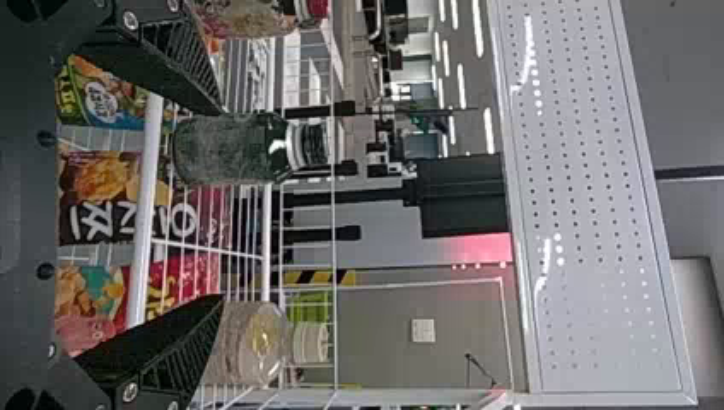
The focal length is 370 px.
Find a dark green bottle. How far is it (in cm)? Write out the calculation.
Pixel: (226, 149)
Edges: (172, 151), (326, 145)
Span in the image = √((326 − 172)² + (151 − 145)²) = 154 px
Physical span ≈ 13.3 cm
Distance = focal length × physical span ÷ span in the image = 370 × 13.3 ÷ 154 = 32.0 cm
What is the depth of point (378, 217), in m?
2.233
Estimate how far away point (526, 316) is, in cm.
47.1
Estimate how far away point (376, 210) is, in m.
2.247
